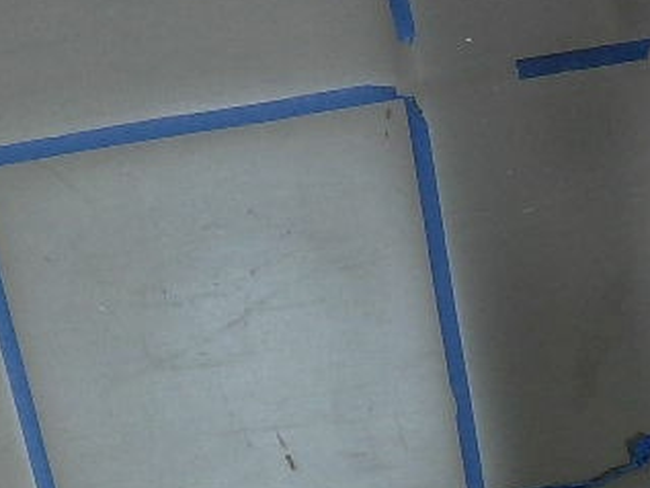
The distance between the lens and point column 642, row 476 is 20.6 inches.
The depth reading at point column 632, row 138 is 19.6 inches.
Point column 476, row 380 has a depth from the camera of 20.6 inches.
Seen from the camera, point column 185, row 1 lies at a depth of 20.0 inches.
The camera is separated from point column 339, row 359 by 20.9 inches.
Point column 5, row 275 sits 21.2 inches from the camera.
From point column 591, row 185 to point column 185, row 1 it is 9.1 inches.
